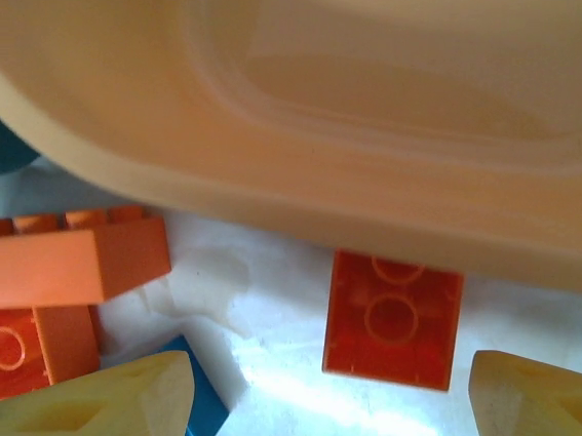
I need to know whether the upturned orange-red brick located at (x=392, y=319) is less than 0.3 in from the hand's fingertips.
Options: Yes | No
No
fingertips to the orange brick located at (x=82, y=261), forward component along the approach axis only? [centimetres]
1.7 cm.
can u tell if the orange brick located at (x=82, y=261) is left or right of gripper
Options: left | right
left
